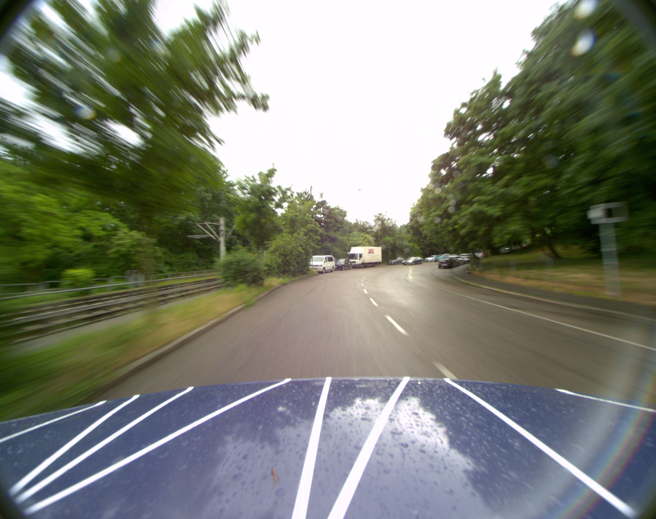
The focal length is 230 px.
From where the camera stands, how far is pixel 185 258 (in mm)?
28159

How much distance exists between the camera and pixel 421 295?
400 inches

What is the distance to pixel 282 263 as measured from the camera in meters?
17.2

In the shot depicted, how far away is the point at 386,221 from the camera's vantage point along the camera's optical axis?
50765mm

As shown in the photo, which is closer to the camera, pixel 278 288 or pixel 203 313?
pixel 203 313

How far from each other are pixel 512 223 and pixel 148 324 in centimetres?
1645

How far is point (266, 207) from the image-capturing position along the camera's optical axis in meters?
12.0

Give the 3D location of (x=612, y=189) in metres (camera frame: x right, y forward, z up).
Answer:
(10.44, 8.49, 2.67)

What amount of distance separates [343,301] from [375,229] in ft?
142

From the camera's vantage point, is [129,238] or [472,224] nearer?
[472,224]

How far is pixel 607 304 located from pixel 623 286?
1573 millimetres

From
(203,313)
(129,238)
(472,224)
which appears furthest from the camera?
(129,238)

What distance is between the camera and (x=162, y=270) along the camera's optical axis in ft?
79.0

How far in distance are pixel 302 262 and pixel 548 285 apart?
50.7ft

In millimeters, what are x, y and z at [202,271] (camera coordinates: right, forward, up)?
(-14816, 26871, -1089)

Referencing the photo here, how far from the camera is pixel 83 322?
7.16 meters

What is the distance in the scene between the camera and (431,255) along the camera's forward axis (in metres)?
62.0

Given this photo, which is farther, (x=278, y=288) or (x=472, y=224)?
(x=472, y=224)

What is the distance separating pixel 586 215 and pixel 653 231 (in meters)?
6.48

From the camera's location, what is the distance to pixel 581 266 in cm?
1266

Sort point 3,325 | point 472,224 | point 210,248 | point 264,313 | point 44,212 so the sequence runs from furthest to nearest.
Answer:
point 210,248, point 44,212, point 472,224, point 264,313, point 3,325

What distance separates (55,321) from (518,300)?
1283cm

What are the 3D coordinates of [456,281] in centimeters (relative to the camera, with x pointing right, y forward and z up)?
(911, 1655, -136)
